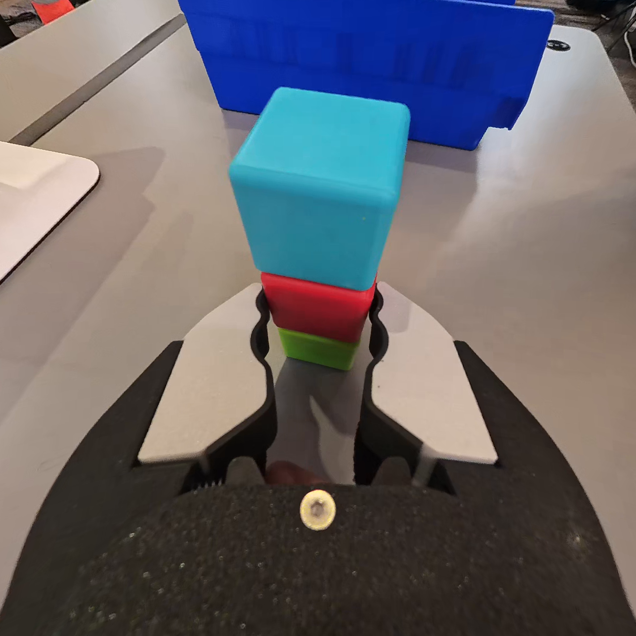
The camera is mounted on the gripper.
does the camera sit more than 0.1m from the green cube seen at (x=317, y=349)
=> Yes.
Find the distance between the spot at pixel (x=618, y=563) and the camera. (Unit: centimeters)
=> About 13.3cm.
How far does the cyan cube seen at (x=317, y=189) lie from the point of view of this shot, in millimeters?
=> About 67mm.
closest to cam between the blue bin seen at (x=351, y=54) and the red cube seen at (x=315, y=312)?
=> The red cube.
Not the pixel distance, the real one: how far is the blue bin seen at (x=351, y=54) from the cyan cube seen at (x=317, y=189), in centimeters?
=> About 24.3cm.
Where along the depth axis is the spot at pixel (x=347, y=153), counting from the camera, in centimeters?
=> About 7.0cm.
